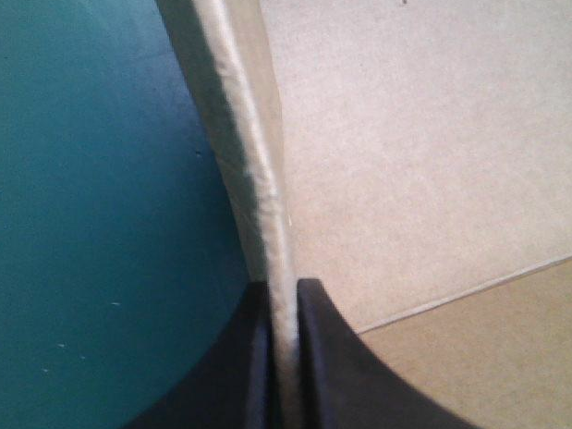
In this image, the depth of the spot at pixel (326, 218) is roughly 197 millimeters.
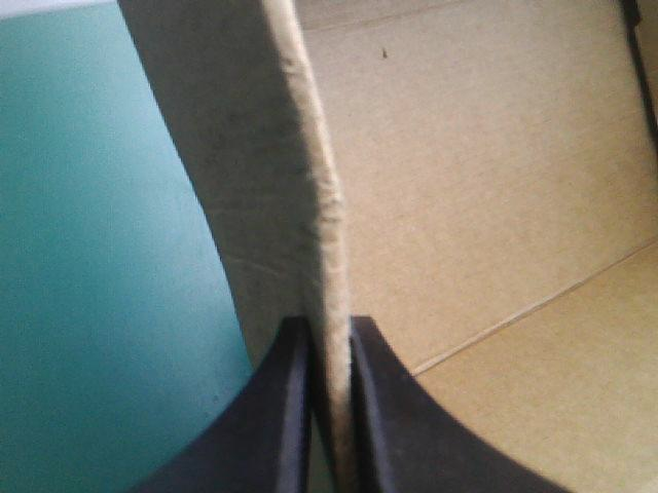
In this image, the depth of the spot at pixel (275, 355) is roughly 97 millimeters.
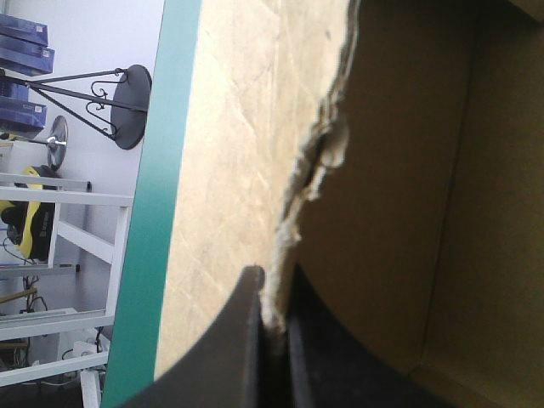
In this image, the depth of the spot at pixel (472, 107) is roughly 248 millimeters.
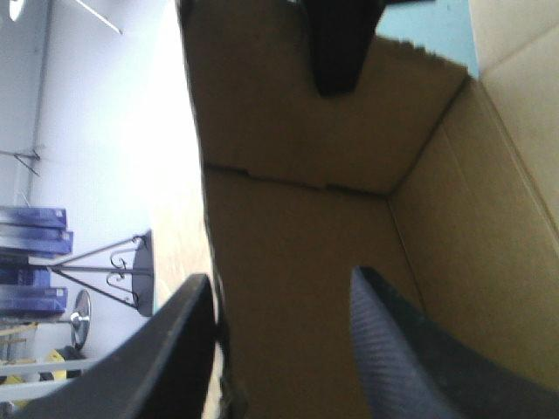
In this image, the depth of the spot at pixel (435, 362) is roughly 72 millimeters.
